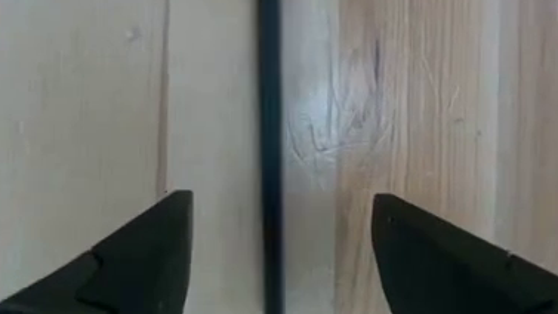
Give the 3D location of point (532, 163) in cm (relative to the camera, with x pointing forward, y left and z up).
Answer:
(13.5, -6.7, -0.2)

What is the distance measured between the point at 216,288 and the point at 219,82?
0.052 m

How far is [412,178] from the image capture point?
0.425 ft

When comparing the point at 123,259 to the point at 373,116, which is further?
the point at 373,116

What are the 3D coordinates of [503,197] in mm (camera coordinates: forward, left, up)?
(134, -60, -11)

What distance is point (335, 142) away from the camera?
0.126 metres

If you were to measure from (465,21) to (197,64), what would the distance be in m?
0.071

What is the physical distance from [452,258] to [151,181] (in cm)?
7.3

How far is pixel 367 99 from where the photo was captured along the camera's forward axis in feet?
0.414

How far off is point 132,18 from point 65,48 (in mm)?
18

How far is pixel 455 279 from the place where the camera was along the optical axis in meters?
0.076

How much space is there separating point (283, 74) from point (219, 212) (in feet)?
0.127

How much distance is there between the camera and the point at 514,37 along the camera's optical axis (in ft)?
0.430

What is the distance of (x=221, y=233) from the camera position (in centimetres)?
12.3

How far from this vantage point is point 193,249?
12.2 centimetres

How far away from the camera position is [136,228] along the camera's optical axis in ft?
0.271

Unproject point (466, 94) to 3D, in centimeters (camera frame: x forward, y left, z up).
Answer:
(13.0, -4.9, 1.7)

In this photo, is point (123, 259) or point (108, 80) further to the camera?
point (108, 80)

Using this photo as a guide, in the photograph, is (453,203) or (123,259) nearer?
(123,259)

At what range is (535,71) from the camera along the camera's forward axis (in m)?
0.133

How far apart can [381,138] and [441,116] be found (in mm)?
17
